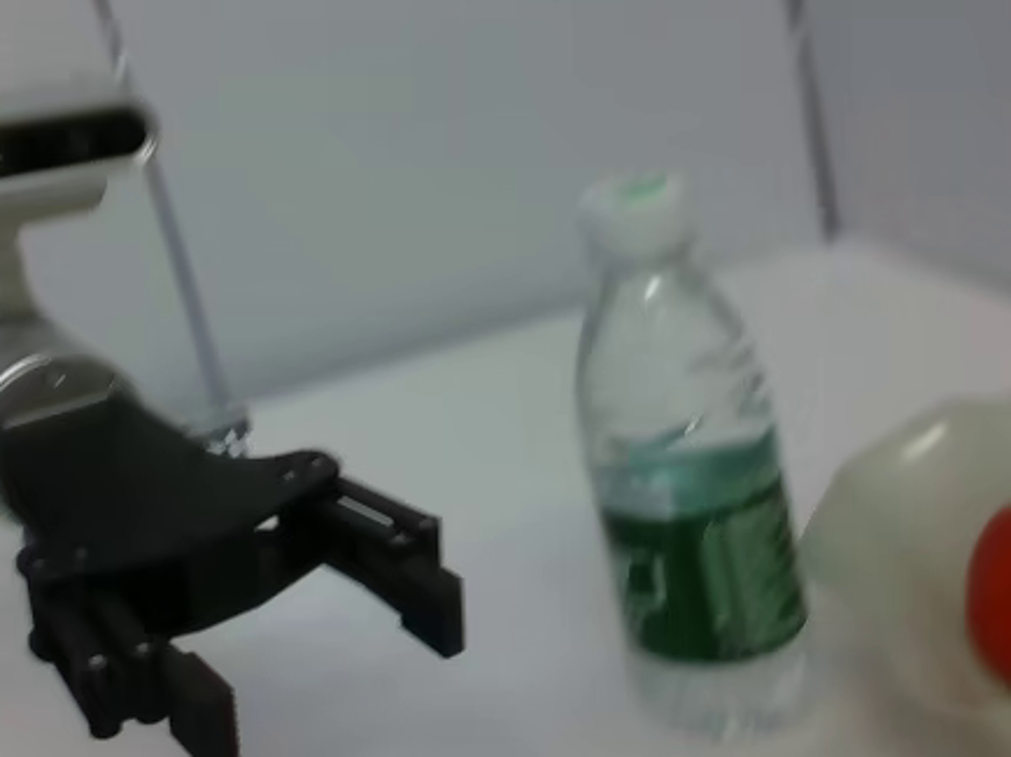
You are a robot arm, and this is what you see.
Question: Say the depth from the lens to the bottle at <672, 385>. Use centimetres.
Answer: ~41.8 centimetres

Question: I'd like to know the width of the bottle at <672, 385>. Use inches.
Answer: ~2.2 inches

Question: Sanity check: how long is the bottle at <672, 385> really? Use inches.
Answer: ~7.0 inches

